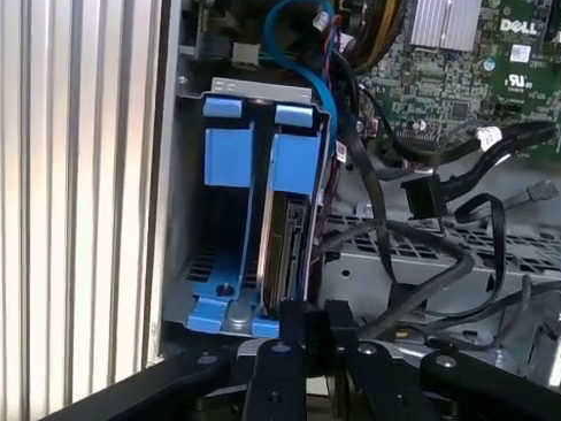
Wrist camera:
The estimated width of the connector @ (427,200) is 0.5 inches.
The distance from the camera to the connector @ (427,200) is 6.0 inches.
